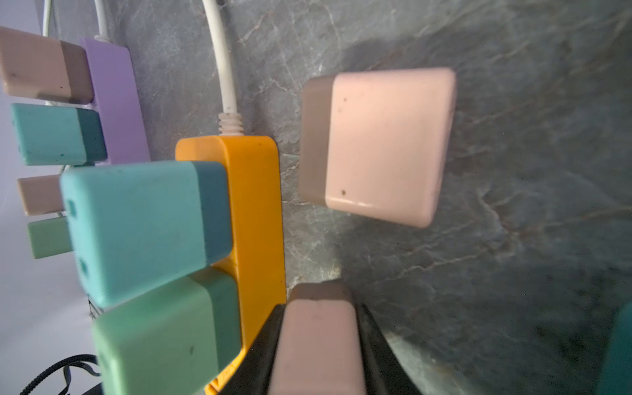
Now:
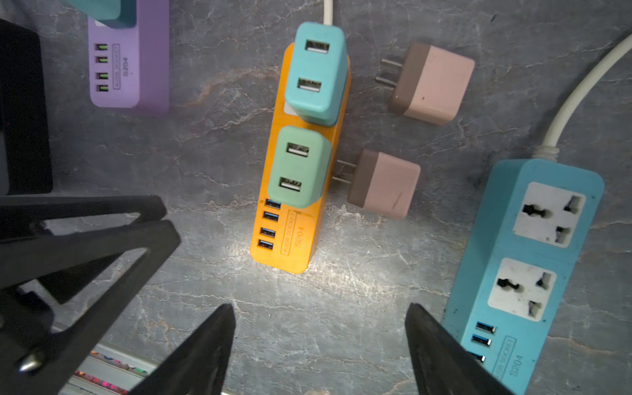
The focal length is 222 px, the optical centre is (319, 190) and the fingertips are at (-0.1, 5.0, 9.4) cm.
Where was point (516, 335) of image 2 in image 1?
out of view
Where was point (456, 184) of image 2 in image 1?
[504, 339]
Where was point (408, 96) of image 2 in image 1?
[319, 192]
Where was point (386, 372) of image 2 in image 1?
out of view
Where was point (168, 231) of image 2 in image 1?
out of view
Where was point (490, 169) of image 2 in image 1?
[613, 317]
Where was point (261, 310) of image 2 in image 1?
out of view
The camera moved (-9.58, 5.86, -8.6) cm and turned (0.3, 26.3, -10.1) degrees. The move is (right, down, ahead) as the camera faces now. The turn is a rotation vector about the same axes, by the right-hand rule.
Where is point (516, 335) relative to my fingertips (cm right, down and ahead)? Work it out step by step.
Same point in image 1: out of view, so can't triangulate
Depth ≈ 15.1 cm
Right of the camera ≈ 13.5 cm
Down from the camera ≈ 9.3 cm
From the fingertips = (right, down, depth) - fingertips = (13.5, 9.3, 15.1) - (-0.1, 5.0, 9.4) = (13.6, 4.3, 5.7) cm
Would closing now pinch that exact spot? no
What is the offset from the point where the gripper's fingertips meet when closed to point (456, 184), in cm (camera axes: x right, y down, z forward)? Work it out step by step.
Same point in image 1: (504, 339)
Lens distortion: small
With the camera's turn undone = (504, 339) rotated by (-0.3, -26.3, 10.1) degrees = (351, 328)
Shift in y = 328 - 184 = 144 px
Pixels from centre = 328 - 190 = 138 px
Depth = (focal length × move down - pixels from centre × move ahead) / shift = (222 × 5.86 - 138 × (-8.6)) / 144 = (1300.92 - (-1186.8)) / 144 = 2487.72 / 144 = 17.3 cm
Right of the camera = (x - centre x) × depth / focal length = (456 - 319) × 17.3 / 222 = 10.7 cm
Down from the camera = (y - centre y) × depth / focal length = (184 - 190) × 17.3 / 222 = -0.5 cm
From the fingertips = (right, down, depth) - fingertips = (10.7, -0.5, 17.3) - (-0.1, 5.0, 9.4) = (10.8, -5.5, 7.9) cm
Would closing now pinch that exact spot? no
